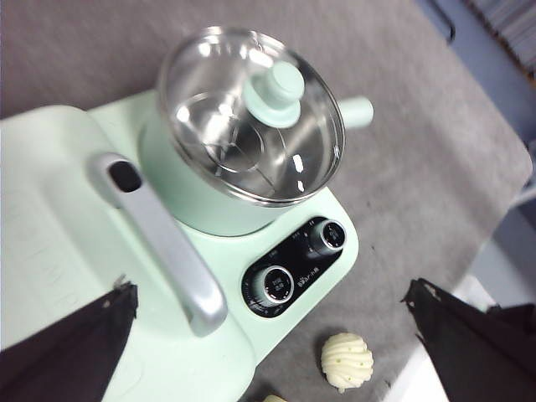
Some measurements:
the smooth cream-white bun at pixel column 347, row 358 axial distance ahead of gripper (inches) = 8.0
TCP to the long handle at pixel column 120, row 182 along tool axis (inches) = 5.2
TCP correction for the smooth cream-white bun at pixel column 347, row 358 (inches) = 2.9 to the right and 8.4 down
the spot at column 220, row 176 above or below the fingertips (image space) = above
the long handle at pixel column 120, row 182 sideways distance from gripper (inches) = 4.0 to the left
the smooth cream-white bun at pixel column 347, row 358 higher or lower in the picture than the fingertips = lower
